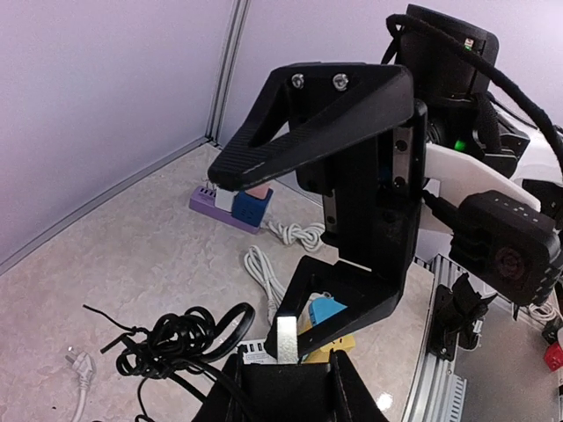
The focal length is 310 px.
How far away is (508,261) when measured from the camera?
0.102 meters

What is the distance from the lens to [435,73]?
16.5cm

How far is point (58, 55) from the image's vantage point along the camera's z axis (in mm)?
351

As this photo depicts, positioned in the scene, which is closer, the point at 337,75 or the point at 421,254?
the point at 337,75

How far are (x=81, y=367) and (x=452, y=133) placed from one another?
1.649 ft

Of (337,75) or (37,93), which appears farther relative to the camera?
(37,93)

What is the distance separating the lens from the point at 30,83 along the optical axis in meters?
0.331

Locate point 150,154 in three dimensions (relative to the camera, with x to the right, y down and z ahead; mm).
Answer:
(-323, -140, 709)

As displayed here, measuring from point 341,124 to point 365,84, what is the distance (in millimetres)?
21

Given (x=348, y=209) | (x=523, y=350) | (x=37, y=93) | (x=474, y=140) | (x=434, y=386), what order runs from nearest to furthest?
(x=348, y=209), (x=474, y=140), (x=37, y=93), (x=434, y=386), (x=523, y=350)

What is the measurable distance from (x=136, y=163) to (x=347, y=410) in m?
0.732

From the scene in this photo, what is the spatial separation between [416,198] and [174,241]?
0.507 metres

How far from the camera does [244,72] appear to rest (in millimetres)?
771

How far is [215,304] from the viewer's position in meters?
0.499

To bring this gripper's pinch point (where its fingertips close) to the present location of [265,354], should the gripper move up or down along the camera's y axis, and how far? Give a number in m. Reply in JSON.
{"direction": "down", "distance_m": 0.161}

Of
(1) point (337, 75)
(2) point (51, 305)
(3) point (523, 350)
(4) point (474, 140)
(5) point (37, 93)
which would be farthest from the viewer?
(3) point (523, 350)

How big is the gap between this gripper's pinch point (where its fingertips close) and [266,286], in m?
0.444

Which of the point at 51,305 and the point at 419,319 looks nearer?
the point at 51,305

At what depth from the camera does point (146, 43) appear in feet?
1.643

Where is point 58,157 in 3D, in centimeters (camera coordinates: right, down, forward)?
(-40.7, -9.7, 45.7)

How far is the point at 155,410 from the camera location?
1.125ft

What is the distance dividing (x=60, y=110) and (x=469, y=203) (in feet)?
1.858

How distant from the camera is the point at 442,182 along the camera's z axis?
0.143 metres

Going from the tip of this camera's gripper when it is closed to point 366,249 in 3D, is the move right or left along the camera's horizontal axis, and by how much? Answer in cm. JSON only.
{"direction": "right", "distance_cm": 4.6}

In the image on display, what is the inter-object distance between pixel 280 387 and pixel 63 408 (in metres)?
0.431

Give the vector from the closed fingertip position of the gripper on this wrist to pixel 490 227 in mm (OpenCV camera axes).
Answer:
(83, -44, 12)

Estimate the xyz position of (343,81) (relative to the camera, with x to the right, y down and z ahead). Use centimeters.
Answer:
(2.4, -5.0, 11.2)
